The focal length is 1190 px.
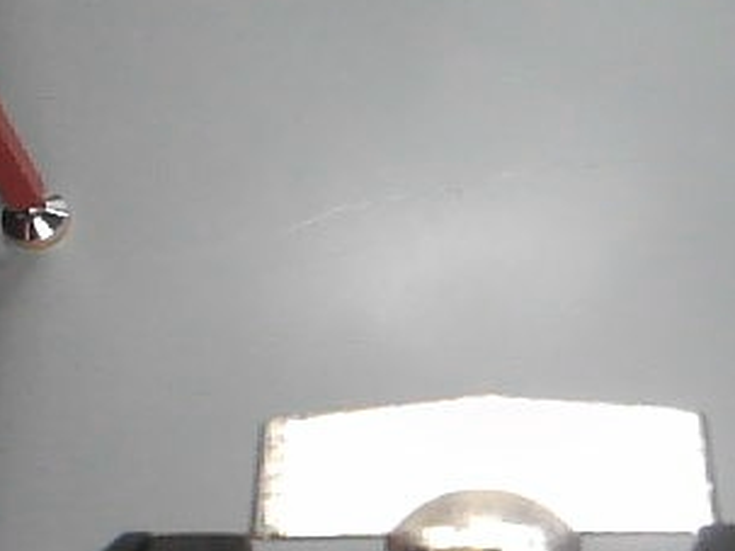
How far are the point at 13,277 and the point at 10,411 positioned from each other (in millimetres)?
166

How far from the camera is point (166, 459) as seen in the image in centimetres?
128.0

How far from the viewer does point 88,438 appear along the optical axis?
51.10 inches

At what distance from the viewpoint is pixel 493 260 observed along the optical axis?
1.375 metres

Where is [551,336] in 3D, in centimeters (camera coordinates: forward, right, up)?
(132.3, 20.5, -6.8)

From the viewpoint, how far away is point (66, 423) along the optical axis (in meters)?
1.308

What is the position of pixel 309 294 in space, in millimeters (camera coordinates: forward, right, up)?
(1367, -66, -22)

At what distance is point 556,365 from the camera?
1306mm

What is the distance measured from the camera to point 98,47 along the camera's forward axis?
5.125ft

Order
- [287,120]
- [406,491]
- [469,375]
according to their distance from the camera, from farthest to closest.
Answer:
[287,120], [469,375], [406,491]

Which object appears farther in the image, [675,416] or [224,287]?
[224,287]

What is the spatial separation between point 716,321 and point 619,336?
111 mm

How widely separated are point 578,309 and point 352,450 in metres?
1.136

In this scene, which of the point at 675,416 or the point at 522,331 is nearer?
the point at 675,416

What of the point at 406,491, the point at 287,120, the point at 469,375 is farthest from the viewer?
the point at 287,120

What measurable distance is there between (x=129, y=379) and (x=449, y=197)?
421 millimetres

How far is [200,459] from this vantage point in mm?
1277

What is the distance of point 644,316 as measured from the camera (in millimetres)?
1328

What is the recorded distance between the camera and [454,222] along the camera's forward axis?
55.21 inches

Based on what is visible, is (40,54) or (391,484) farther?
(40,54)

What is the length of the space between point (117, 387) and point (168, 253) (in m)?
0.171

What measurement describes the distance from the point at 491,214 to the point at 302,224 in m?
0.223

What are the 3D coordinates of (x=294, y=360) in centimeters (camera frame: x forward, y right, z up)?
(132.8, -8.0, -9.4)
